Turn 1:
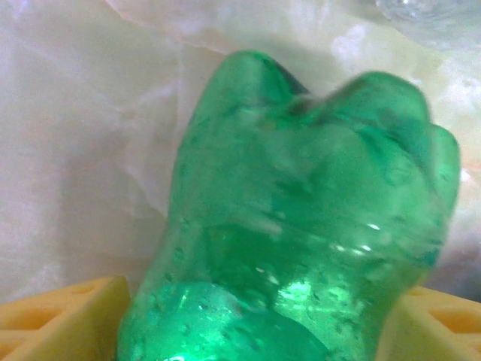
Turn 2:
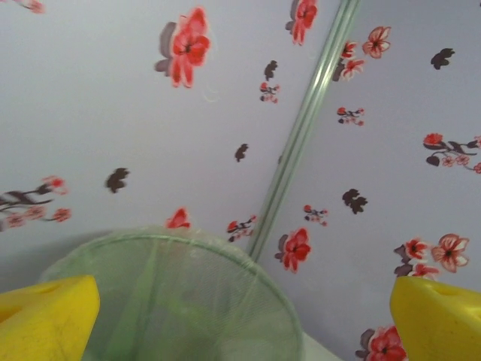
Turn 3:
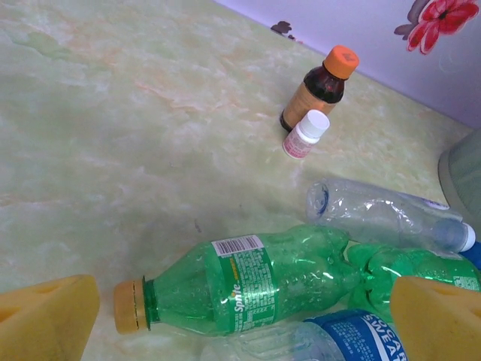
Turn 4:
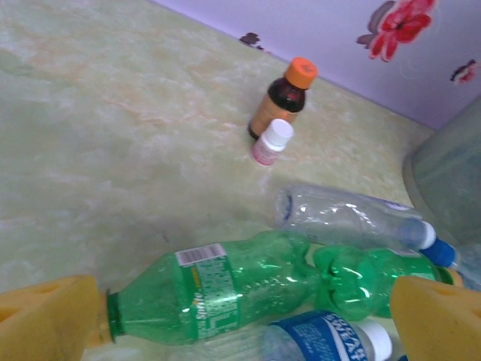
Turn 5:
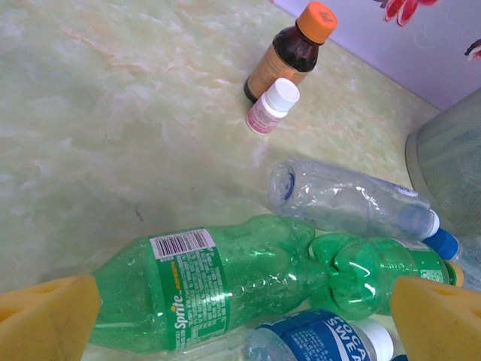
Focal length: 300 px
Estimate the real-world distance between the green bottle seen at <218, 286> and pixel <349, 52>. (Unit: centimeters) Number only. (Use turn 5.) 42.8
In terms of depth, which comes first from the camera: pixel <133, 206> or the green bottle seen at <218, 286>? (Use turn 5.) green bottle seen at <218, 286>
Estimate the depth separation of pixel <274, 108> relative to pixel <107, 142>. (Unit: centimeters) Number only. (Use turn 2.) 23.5
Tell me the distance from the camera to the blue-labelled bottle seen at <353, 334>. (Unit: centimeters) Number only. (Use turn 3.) 18.0
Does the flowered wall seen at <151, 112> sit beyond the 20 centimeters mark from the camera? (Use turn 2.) yep
